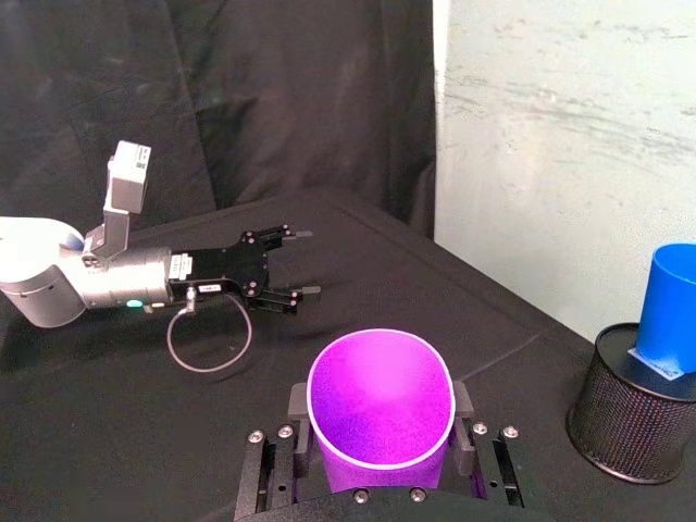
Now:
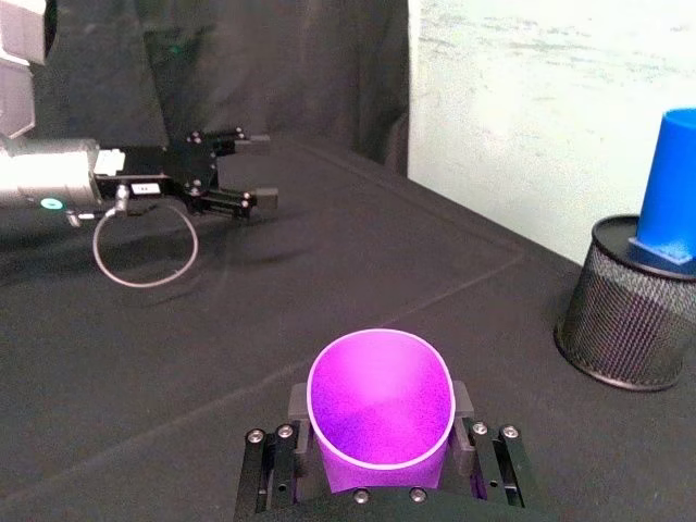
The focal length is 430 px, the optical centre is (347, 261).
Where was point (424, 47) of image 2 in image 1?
[450, 102]
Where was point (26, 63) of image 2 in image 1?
[126, 213]
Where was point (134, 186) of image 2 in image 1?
[200, 287]
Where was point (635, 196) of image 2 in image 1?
hidden
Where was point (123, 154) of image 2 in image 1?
[191, 259]
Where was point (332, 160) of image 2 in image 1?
[364, 221]
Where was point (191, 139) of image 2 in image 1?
[246, 239]
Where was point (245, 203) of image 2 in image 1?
[293, 303]
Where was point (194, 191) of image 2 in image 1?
[250, 293]
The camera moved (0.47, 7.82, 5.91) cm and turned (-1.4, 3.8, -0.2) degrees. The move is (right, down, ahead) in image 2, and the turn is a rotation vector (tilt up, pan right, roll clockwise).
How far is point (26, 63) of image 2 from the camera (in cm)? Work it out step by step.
Match in image 1: (126, 213)
Lens distortion: small
Without the rotation = (126, 213) rotated by (1.4, -3.8, 0.2) degrees = (88, 199)
Shift in y = 199 - 63 = 136 px
Pixels from centre = 199 - 261 = -62 px
Depth = (focal length * move down - pixels from centre * move ahead) / shift = (430 * 7.82 - (-62) * 5.91) / 136 = (3362.6 - (-366.42)) / 136 = 3729.02 / 136 = 27.4 cm
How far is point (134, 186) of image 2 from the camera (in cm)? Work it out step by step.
Match in image 1: (200, 287)
Lens distortion: small
Without the rotation = (200, 287) rotated by (1.4, -3.8, 0.2) degrees = (167, 276)
Shift in y = 276 - 186 = 90 px
Pixels from centre = 276 - 261 = 15 px
Depth = (focal length * move down - pixels from centre * move ahead) / shift = (430 * 7.82 - 15 * 5.91) / 90 = (3362.6 - 88.65) / 90 = 3273.95 / 90 = 36.4 cm
